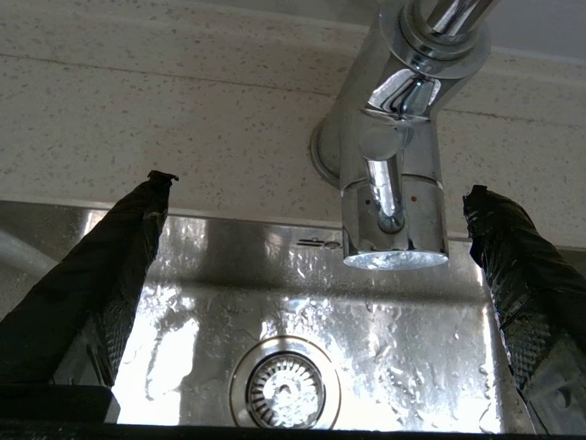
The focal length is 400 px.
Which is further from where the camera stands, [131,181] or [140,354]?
[140,354]

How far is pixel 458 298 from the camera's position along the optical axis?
44.6 cm

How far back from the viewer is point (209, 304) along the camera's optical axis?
41.8cm

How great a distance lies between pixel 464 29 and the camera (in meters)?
0.157

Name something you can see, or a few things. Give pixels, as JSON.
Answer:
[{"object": "faucet", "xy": [397, 184]}]

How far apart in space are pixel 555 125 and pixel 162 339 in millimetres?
388

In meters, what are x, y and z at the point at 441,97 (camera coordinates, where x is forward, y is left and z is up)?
(0.181, -0.066, 0.055)

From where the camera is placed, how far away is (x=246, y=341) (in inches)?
16.36

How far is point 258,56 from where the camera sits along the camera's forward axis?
0.250 m

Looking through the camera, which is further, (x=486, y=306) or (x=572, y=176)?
(x=486, y=306)

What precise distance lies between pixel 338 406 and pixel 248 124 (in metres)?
0.301

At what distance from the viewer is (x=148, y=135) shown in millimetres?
245

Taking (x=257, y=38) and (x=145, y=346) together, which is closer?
(x=257, y=38)

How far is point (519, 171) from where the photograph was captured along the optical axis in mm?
283

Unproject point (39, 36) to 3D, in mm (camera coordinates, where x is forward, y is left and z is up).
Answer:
(237, 154, 112)

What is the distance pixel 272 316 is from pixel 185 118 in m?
0.244

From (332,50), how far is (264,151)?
0.248 feet

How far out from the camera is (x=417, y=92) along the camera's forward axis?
0.576ft
